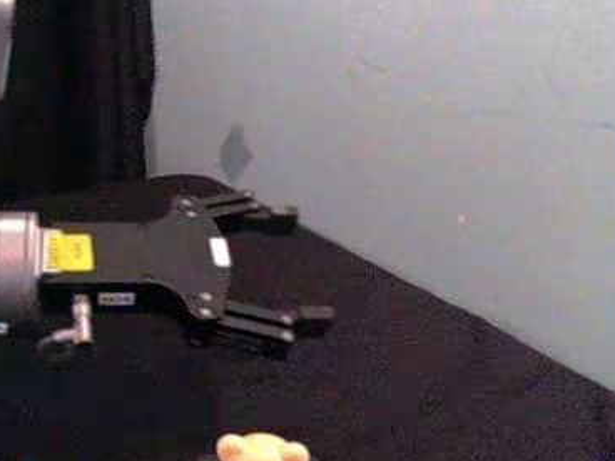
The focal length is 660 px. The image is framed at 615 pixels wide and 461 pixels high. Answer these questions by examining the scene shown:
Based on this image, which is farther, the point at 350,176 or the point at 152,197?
the point at 152,197

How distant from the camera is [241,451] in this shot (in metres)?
0.137

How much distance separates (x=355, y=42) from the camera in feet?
2.067

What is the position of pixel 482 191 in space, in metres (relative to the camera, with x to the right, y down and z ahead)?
(0.140, -0.031, 0.556)

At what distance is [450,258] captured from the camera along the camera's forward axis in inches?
23.39

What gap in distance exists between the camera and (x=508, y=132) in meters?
0.527

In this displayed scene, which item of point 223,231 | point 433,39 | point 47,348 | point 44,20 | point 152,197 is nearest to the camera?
point 47,348

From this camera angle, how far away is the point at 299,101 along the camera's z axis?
0.706 meters

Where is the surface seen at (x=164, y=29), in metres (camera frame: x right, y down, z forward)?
(-0.193, -0.271, 0.884)

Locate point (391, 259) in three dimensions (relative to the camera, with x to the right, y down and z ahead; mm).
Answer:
(80, 29, 648)

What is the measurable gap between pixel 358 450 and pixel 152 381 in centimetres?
14.9

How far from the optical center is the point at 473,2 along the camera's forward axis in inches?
20.82

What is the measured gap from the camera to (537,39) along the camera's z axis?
496mm

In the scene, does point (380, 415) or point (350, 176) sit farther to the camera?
point (350, 176)

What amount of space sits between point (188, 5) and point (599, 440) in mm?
664

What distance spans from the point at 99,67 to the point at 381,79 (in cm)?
45.2

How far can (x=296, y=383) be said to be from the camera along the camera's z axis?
0.466 m

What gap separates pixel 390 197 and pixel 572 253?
0.588 ft

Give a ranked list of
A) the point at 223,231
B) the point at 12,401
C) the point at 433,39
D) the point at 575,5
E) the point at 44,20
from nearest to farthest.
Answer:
the point at 223,231, the point at 12,401, the point at 575,5, the point at 433,39, the point at 44,20

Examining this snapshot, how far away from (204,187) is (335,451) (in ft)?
1.611

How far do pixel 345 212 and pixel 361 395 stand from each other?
0.858ft

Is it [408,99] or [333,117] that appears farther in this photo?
[333,117]

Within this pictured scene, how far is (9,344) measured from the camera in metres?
0.468
